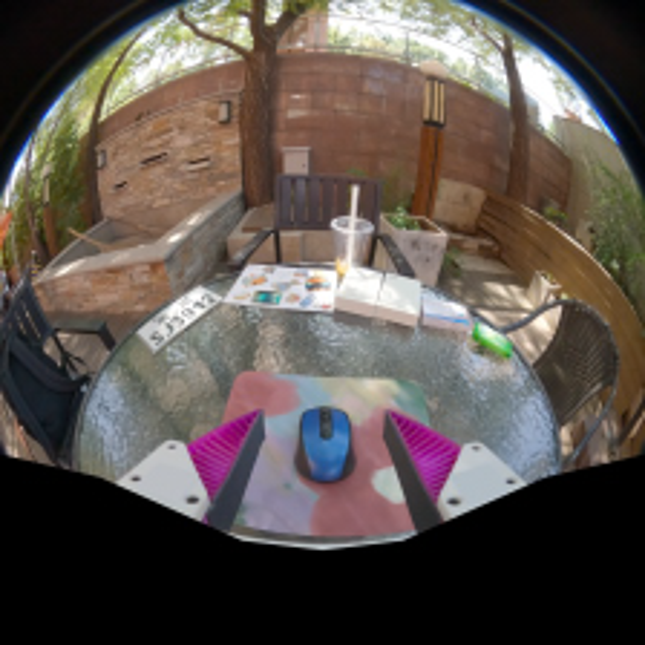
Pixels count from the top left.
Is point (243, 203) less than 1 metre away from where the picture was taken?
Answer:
nope
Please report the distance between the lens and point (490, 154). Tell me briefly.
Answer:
The depth is 2.36 metres.
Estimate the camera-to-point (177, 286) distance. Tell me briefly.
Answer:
I'd estimate 1.51 metres.
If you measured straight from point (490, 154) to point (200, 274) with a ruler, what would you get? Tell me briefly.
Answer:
I'd say 4.05 metres.
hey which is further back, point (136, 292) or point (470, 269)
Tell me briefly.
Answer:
I'd go with point (470, 269).
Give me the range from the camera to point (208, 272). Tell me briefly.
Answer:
That's 2.00 metres.
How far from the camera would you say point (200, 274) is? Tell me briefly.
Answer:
Around 1.85 metres.
